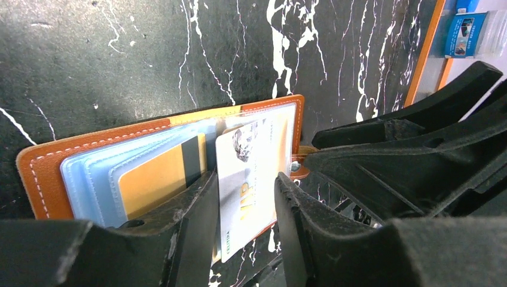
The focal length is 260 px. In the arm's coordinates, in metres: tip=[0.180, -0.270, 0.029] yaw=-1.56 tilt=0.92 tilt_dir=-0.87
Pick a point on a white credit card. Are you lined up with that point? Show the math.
White credit card: pixel (252, 152)
Where the gripper would land if lowered straight down: (240, 174)
Error right in the image ~ 0.010 m
Error up in the image ~ 0.011 m
Image right, in the arm's axes = (cos(yaw), sin(yaw)) = (cos(-1.56), sin(-1.56)) = (0.011, -1.000)
Image up, in the arm's axes = (-sin(yaw), cos(yaw)) = (1.000, 0.011)
Move = error right * image right + error up * image up = 0.010 * (0.011, -1.000) + 0.011 * (1.000, 0.011) = (0.011, -0.010) m
New position = tip + move = (0.180, -0.270) + (0.011, -0.010) = (0.191, -0.280) m
Length of the move = sqrt(0.011**2 + (-0.010)**2) = 0.015 m
Lined up (within 0.02 m)? 0.015 < 0.02, so yes
